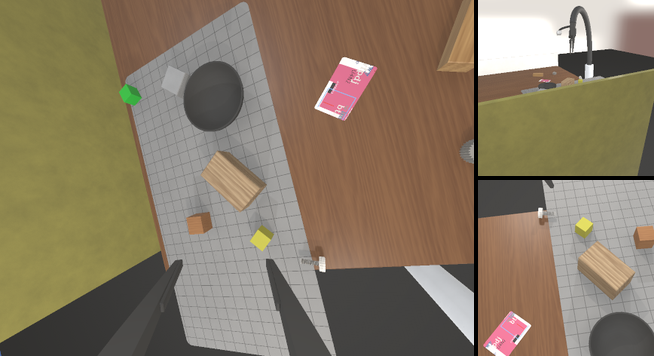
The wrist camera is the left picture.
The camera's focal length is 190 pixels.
**Question:** Kindly provide the distance between the bowl located at (x=213, y=96) and the bolt located at (x=317, y=263). Measure in millimeters. Return JSON.
**Answer:** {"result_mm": 370}

**Question:** In terms of distance from the camera, does the spot at pixel (x=146, y=89) exceed the card located at (x=345, y=88)? Return JSON.
**Answer:** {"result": true}

**Question:** Please report the distance between the lens and the spot at pixel (x=232, y=127). Measure in millimeters. Return JSON.
**Answer:** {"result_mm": 380}

**Question:** Is the bolt located at (x=317, y=263) nearer to the point the photo was taken from than the bowl located at (x=213, y=96)? Return JSON.
**Answer:** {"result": true}

**Question:** depth of the block located at (x=233, y=180)
Measure in millimeters. Return JSON.
**Answer:** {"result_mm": 327}

